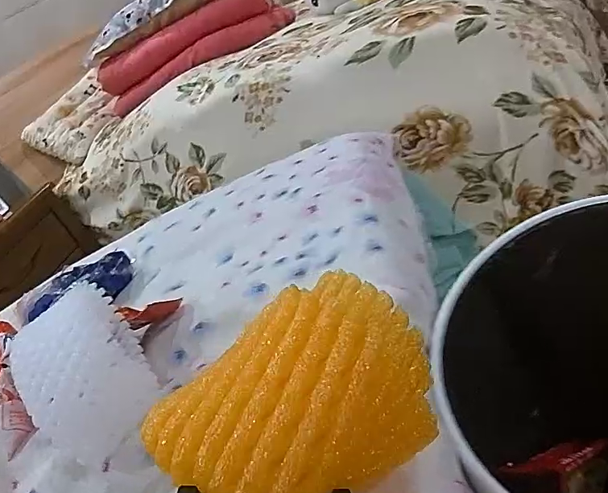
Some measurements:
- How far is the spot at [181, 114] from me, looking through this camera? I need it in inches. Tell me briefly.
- From the lens, the spot at [181, 114] is about 45.3 in away.
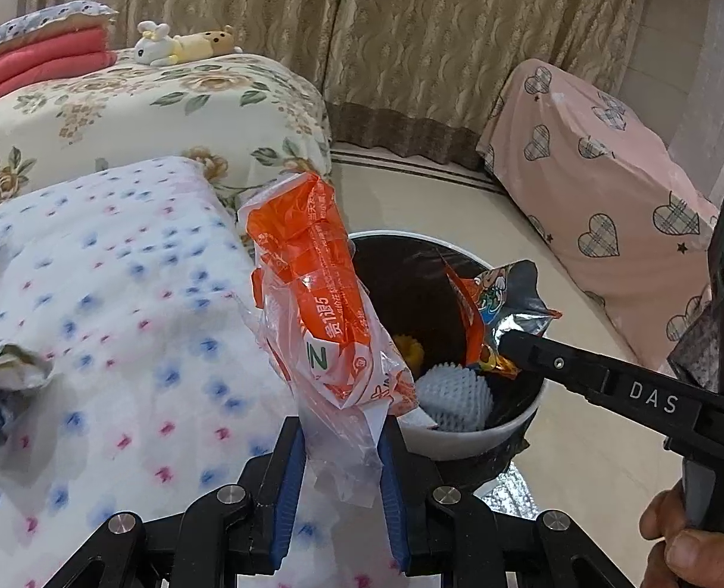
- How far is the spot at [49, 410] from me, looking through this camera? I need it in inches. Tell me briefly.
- From the lens, the spot at [49, 410] is about 4.7 in away.
